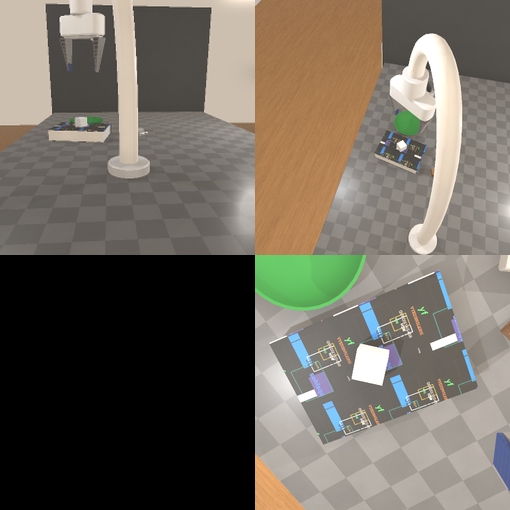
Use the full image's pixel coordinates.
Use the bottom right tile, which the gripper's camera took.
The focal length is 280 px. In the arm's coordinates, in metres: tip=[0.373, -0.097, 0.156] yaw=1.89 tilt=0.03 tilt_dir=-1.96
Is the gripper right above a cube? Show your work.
Cube: pixel (370, 364)
Spot straight below the gripper: (381, 361)
Error right in the image ≈ -0.009 m
Error up in the image ≈ -0.003 m
Image right, in the arm's axes = (cos(yaw), sin(yaw)) = (cos(1.89), sin(1.89)) = (-0.314, 0.949)
Image up, in the arm's axes = (-sin(yaw), cos(yaw)) = (-0.949, -0.314)
Move = error right × image right + error up × image up = -0.009 × (-0.314, 0.949) + (-0.003) × (-0.949, -0.314) = (0.006, -0.008) m
Goal = tip + move = (0.373, -0.097) + (0.006, -0.008) = (0.379, -0.105) m
Distance to move = √(0.006² + (-0.008)²) = 0.010 m
Lined up (within 0.02 m)? 0.010 < 0.02, so yes
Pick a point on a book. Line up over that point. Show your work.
Book: pixel (412, 365)
Spot straight below the gripper: (381, 361)
Error right in the image ≈ 0.029 m
Error up in the image ≈ -0.011 m
Image right, in the arm's axes = (cos(yaw), sin(yaw)) = (cos(1.89), sin(1.89)) = (-0.314, 0.949)
Image up, in the arm's axes = (-sin(yaw), cos(yaw)) = (-0.949, -0.314)
Move = error right × image right + error up × image up = 0.029 × (-0.314, 0.949) + (-0.011) × (-0.949, -0.314) = (0.001, 0.031) m
Goal = tip + move = (0.373, -0.097) + (0.001, 0.031) = (0.374, -0.066) m
Distance to move = √(0.001² + 0.031²) = 0.031 m
Lined up before moving (within 0.02 m)? 0.031 ≥ 0.02, so no
